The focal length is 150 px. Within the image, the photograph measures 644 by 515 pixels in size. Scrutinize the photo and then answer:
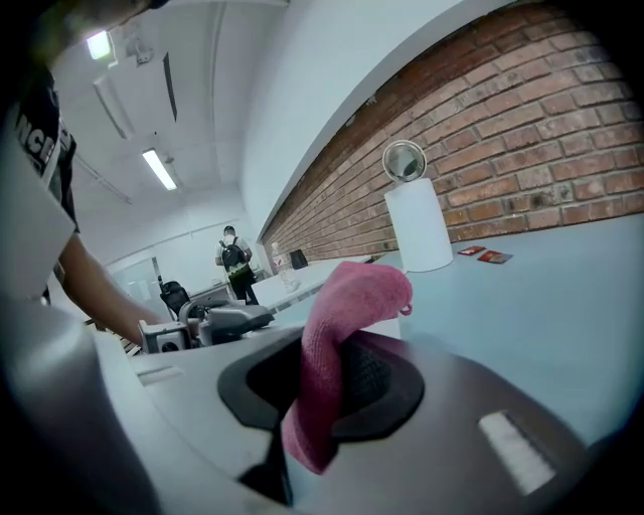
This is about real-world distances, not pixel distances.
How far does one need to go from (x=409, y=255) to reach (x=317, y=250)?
3.303ft

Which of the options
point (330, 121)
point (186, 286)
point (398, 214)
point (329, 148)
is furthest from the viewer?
point (186, 286)

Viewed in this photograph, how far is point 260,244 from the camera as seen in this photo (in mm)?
3713

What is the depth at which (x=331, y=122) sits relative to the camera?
23.03 inches

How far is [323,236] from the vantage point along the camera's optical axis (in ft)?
3.888

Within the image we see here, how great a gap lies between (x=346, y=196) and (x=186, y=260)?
3.938 meters

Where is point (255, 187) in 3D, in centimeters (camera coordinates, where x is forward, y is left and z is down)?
(206.3, 104.6, -97.9)

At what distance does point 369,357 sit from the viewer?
0.065m

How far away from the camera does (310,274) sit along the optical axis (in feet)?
2.822

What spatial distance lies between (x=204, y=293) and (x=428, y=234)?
3840mm

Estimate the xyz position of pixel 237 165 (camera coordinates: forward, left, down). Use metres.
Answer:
(2.895, 1.968, -1.980)

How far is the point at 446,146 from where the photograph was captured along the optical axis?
0.360m

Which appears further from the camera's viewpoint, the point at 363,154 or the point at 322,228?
the point at 322,228

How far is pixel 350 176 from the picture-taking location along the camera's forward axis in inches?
30.00

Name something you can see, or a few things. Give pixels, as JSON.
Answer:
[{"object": "dark sleeve", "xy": [45, 142]}]

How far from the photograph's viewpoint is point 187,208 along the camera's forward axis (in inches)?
114.83

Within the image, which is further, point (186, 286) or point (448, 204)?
point (186, 286)

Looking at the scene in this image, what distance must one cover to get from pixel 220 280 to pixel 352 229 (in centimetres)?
350.8
